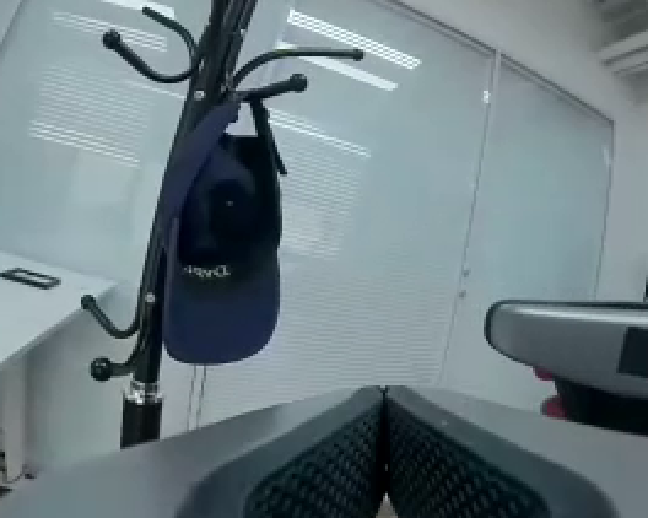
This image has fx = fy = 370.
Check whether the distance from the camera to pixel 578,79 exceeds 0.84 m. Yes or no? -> yes
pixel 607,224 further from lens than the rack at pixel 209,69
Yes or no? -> yes
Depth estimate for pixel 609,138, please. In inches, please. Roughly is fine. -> I'd estimate 66 in.
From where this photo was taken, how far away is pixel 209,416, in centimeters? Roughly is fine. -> Its depth is about 141 cm.
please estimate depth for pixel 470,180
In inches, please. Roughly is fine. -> It's about 59 in away.
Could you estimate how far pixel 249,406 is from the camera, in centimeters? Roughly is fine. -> Around 144 cm.
